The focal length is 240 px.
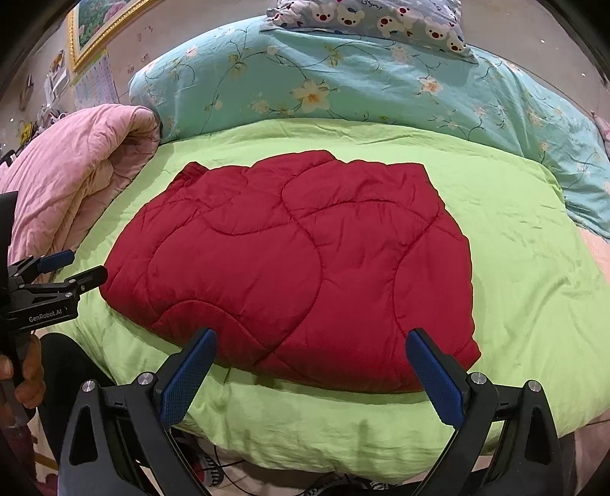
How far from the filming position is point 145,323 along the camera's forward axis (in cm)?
23.5

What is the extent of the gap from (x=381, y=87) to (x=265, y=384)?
0.668 m

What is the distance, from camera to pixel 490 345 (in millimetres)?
189

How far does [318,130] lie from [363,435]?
2.147 feet

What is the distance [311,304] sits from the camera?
188 millimetres

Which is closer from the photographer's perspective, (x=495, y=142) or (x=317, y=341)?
(x=317, y=341)

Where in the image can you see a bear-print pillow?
[374,19]

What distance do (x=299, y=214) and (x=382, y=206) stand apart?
90 mm

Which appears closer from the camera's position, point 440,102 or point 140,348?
point 140,348

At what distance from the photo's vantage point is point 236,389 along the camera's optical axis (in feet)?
0.730

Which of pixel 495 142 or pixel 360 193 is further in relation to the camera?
pixel 495 142

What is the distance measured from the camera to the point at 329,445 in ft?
0.559

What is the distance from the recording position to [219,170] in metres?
0.371

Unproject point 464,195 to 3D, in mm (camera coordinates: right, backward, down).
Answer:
(304, -376, -128)

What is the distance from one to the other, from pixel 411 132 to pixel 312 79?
0.295 meters

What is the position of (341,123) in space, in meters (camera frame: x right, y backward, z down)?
(0.087, -0.561, -0.375)

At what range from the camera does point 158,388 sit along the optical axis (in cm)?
6.3

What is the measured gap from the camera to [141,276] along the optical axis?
23.2 cm
